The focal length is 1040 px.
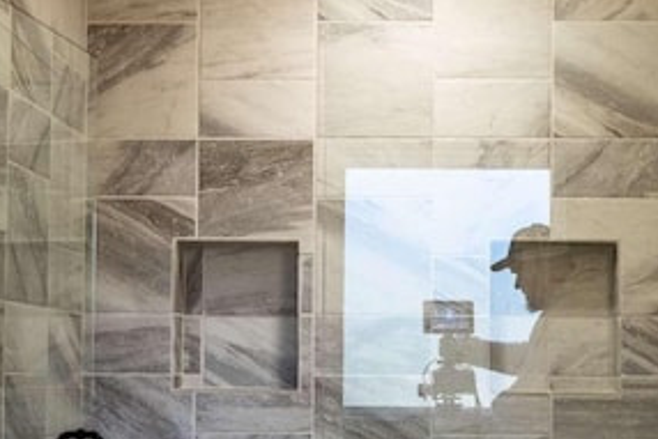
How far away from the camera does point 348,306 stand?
2904 mm

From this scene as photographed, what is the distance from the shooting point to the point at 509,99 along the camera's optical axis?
297 centimetres

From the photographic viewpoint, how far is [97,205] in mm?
3130

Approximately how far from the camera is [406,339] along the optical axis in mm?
2864

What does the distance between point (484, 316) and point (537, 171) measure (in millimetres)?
437

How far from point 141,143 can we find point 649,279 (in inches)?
59.8

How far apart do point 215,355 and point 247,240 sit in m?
0.35

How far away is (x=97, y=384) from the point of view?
306 centimetres

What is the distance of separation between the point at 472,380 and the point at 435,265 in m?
0.33

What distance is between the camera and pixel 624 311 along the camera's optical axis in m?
2.76

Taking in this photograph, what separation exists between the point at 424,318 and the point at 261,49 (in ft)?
3.07

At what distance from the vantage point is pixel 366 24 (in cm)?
308

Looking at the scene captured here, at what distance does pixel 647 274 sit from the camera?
9.08 ft

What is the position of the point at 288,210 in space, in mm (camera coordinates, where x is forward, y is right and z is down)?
(3033, -113, -24)

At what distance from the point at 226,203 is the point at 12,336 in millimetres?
740

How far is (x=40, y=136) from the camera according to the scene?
2827 millimetres

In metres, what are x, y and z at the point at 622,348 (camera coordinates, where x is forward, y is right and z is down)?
(2.75, 0.80, 0.35)

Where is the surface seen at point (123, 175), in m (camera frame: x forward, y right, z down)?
(3.14, -0.60, -0.12)
